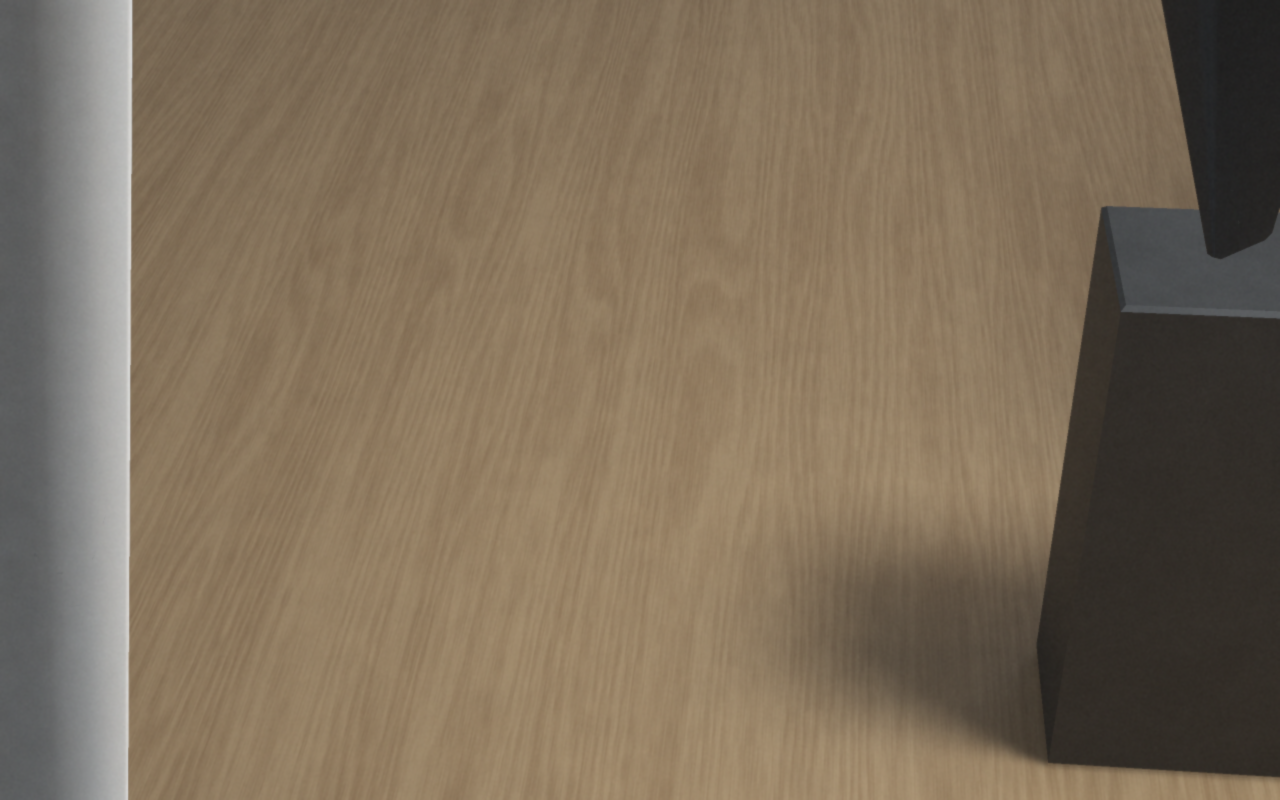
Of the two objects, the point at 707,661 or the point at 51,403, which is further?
the point at 707,661

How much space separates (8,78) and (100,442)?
67 millimetres

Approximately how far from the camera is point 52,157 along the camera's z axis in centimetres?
26.2

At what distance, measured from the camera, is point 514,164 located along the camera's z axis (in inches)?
109.91

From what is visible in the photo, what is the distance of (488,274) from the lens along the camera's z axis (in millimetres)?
2552

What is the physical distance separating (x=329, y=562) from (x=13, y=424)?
1.83m

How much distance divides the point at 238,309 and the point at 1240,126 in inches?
86.93

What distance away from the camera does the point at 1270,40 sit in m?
0.37

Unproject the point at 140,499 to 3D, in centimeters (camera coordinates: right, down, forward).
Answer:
(-56.7, 11.3, 217.8)

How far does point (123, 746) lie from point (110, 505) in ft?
0.19

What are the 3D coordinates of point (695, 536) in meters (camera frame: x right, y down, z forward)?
(0.061, 0.150, 2.113)

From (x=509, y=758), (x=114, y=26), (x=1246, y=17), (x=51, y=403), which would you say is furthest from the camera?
(x=509, y=758)

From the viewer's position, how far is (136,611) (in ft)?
6.65

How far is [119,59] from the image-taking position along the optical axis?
0.27m

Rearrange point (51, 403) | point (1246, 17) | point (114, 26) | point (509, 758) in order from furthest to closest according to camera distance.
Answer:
point (509, 758) → point (1246, 17) → point (51, 403) → point (114, 26)

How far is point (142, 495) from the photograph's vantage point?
2.18 m

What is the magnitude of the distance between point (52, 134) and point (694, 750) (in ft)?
5.39

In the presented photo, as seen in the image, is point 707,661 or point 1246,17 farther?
point 707,661

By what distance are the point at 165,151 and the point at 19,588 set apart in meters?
2.64

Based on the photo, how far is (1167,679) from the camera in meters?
1.75

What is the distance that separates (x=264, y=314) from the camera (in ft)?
8.14

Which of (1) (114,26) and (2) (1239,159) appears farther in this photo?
(2) (1239,159)

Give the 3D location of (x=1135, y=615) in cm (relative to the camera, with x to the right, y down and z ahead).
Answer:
(44.2, 19.2, 171.2)
